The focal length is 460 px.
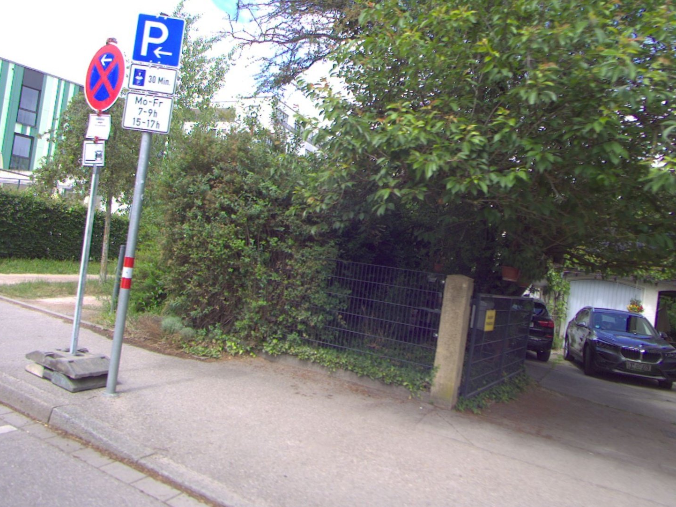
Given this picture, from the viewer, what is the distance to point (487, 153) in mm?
4128

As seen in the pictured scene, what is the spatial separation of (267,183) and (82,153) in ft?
19.1

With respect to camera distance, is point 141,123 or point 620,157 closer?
point 620,157

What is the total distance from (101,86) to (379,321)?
5.36 meters

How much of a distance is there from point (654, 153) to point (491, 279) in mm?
4140

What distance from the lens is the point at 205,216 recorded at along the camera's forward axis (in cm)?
616

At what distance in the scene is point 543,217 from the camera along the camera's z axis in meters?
4.04

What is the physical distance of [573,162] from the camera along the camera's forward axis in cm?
407

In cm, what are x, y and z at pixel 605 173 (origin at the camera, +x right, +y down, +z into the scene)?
(205, -59, 347)

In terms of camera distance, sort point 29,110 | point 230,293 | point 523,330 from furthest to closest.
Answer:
point 29,110
point 523,330
point 230,293

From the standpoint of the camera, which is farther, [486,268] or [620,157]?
[486,268]

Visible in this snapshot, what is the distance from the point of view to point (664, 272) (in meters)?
5.29

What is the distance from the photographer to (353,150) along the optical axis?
13.6 ft

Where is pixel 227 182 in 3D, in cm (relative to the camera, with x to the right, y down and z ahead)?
(-136, -85, 579)

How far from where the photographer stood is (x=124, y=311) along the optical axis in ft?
23.9

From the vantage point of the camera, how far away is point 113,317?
7.19 metres

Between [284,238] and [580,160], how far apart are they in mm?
3744

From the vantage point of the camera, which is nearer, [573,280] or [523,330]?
[523,330]

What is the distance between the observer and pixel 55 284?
9844mm

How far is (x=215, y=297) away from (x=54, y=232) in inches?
377

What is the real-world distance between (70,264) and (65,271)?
136 cm

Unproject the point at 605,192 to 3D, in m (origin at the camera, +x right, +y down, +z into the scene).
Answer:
(2.45, -0.54, 4.14)

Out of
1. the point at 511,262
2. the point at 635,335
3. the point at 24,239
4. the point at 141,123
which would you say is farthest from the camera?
the point at 24,239
